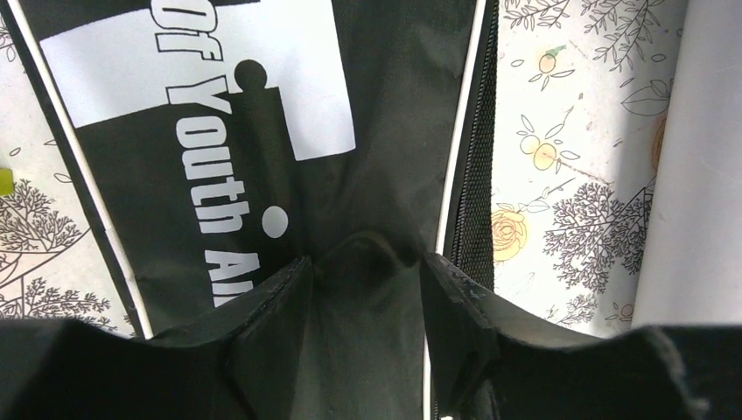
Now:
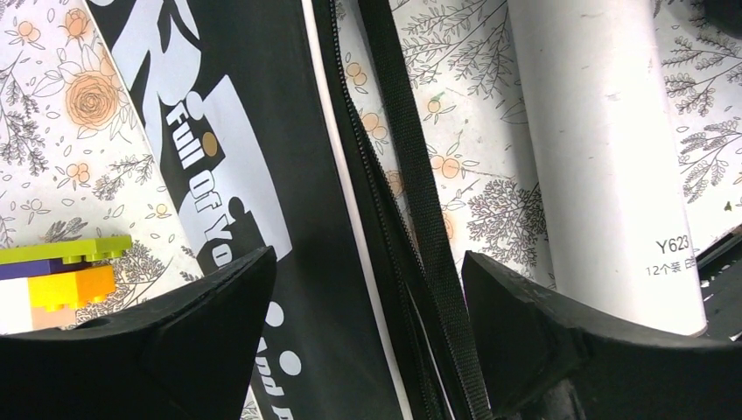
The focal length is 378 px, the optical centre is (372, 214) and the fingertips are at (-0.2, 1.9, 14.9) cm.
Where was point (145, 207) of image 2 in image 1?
[46, 130]
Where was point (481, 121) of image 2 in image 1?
[598, 100]
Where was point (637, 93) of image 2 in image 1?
out of view
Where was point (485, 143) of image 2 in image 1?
[594, 131]
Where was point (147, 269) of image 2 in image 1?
[45, 233]
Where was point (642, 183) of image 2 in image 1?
out of view
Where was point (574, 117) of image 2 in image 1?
out of view
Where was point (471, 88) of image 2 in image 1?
[599, 50]
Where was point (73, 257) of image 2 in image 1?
out of view
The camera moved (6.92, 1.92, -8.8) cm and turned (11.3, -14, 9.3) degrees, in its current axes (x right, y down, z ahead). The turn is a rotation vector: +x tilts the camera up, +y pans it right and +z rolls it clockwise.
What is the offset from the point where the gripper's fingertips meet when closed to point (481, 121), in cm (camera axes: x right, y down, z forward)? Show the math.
Match in image 1: (598, 100)
Lens distortion: small
With the camera's turn undone = (598, 100) rotated by (-11.3, 14, -9.3) degrees = (709, 116)
Parallax in x = 709 − 481 = 228 px
Pixels from centre = 709 − 372 = 337 px
Depth = (focal length × move right − pixels from centre × move ahead) / parallax = (378 × 6.92 − 337 × (-8.8)) / 228 = (2615.76 − (-2965.6)) / 228 = 5581.36 / 228 = 24.5 cm
Right of the camera = (x − centre x) × depth / focal length = (481 − 372) × 24.5 / 378 = 7.1 cm
Down from the camera = (y − centre y) × depth / focal length = (121 − 214) × 24.5 / 378 = -6.0 cm
Offset = (right, down, depth) − fingertips = (7.1, -6.0, 24.5) − (-0.2, 1.9, 14.9) = (7.3, -7.9, 9.6) cm
Between the fingers? no
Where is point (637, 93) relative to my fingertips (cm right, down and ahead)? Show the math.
Match in image 1: out of view, so can't triangulate
Depth ≈ 17.5 cm
Right of the camera ≈ 12.4 cm
Down from the camera ≈ -5.7 cm
Offset = (right, down, depth) − fingertips = (12.4, -5.7, 17.5) − (-0.2, 1.9, 14.9) = (12.6, -7.6, 2.6) cm
Between the fingers? no
